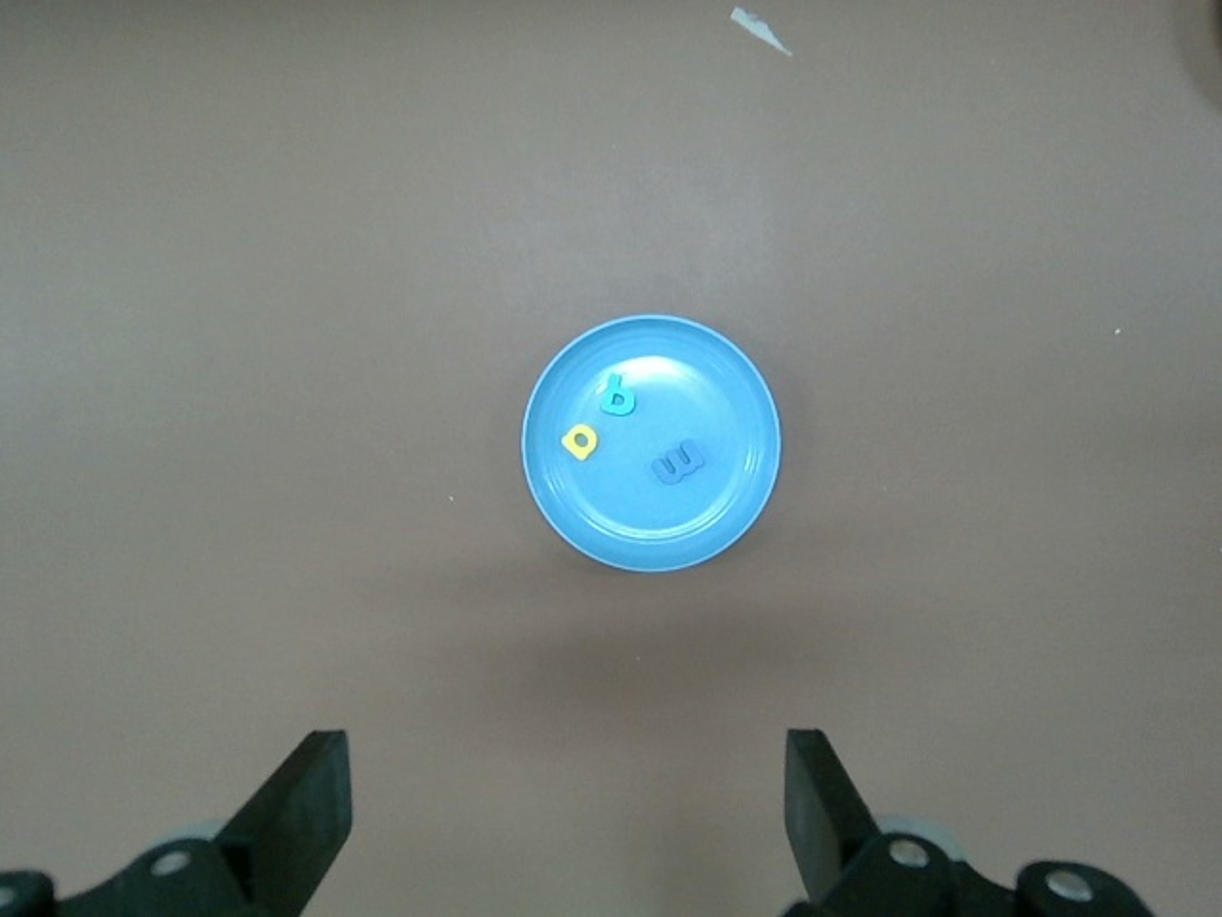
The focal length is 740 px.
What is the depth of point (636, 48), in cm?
55.2
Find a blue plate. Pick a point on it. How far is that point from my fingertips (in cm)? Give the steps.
Where the fingertips would meet: at (570, 746), depth ≈ 16.4 cm
Blue plate: at (652, 428), depth ≈ 58.1 cm
Forward = object depth − fingertip depth = 58.1 − 16.4 = 41.7 cm
Right of the fingertips ≈ 3.8 cm
Down from the fingertips ≈ -9.2 cm
Distance = √(forward² + right² + down²) = √(41.7² + 3.8² + (-9.2)²) = 42.9 cm
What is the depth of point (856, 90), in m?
0.550
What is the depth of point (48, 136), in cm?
57.7
